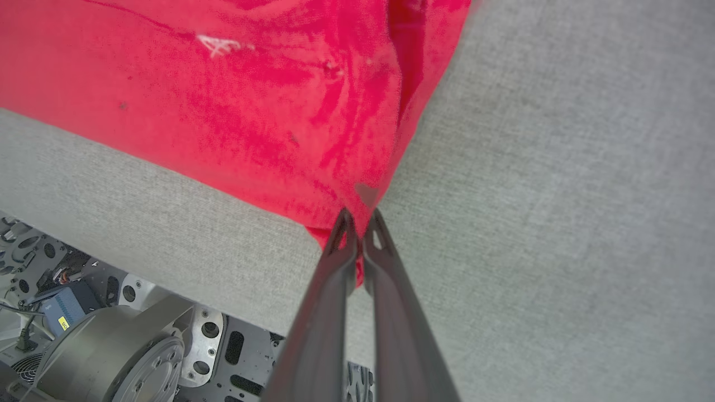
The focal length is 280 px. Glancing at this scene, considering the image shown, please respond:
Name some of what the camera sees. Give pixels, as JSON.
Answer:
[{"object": "small blue box", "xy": [58, 313]}]

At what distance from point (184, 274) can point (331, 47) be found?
0.493 feet

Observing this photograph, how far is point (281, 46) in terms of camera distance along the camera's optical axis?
11.0 cm

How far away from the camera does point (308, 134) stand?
118 millimetres

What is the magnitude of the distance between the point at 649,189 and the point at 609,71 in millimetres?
53

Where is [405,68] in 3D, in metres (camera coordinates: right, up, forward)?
(0.019, 0.050, 0.105)

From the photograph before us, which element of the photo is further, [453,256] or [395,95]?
[453,256]

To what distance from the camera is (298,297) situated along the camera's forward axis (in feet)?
0.487

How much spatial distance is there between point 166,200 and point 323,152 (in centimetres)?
9.5

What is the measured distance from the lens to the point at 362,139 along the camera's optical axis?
11.2 cm

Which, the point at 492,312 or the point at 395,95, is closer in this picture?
the point at 395,95

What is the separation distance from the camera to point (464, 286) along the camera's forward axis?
5.20 inches

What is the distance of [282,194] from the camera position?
0.130m

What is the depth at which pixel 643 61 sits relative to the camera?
3.96 inches

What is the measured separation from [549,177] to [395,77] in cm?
7.8

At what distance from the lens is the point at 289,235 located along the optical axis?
0.139 meters

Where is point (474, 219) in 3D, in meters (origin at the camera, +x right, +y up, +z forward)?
(0.054, -0.010, 0.124)
